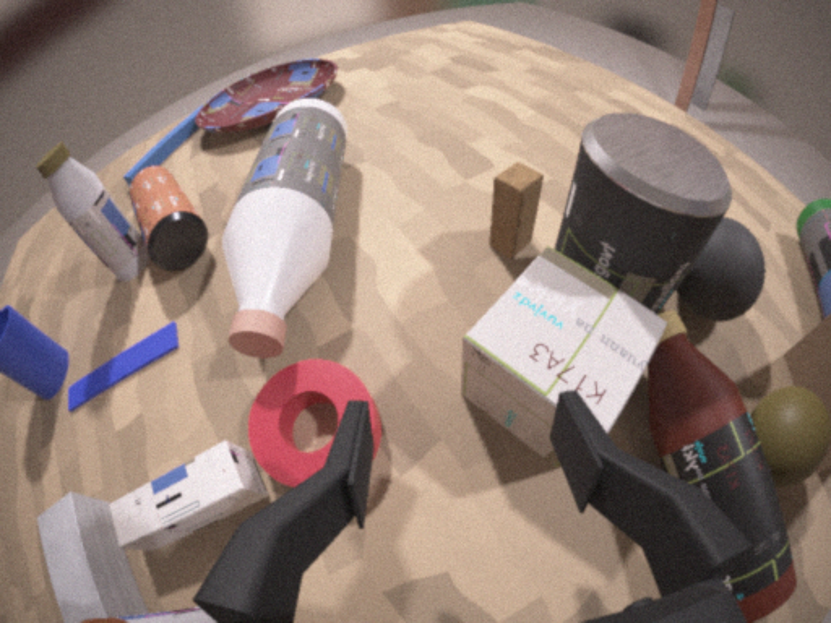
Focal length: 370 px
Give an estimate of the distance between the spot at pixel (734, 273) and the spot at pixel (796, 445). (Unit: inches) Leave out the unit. 3.9
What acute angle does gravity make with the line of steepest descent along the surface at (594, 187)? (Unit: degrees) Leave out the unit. 0
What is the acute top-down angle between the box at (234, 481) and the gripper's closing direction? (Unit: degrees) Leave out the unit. 31
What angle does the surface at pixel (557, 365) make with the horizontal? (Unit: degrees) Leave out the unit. 0
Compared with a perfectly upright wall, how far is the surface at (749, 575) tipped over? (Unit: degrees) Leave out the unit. 54
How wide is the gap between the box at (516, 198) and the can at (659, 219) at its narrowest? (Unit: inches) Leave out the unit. 0.9
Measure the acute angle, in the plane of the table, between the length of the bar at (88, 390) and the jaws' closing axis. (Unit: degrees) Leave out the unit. 27
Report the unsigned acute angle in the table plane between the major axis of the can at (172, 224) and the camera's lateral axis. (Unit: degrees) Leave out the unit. 46
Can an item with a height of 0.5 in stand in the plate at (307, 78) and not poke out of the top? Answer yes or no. Yes.
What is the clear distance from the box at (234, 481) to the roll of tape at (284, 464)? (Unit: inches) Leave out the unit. 0.3
